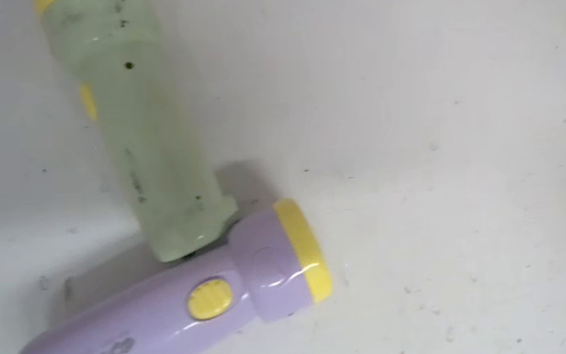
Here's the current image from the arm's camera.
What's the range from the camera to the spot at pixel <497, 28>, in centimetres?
Somewhere near 26.9 centimetres.
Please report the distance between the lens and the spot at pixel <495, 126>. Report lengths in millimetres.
About 259 millimetres from the camera.
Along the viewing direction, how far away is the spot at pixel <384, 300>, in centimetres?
Estimated at 23.8 centimetres.
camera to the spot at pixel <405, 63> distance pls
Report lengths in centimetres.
25.9 centimetres or so.
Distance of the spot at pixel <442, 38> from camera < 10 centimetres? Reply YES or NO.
NO
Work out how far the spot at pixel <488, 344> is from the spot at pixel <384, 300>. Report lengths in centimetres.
~6.1 centimetres
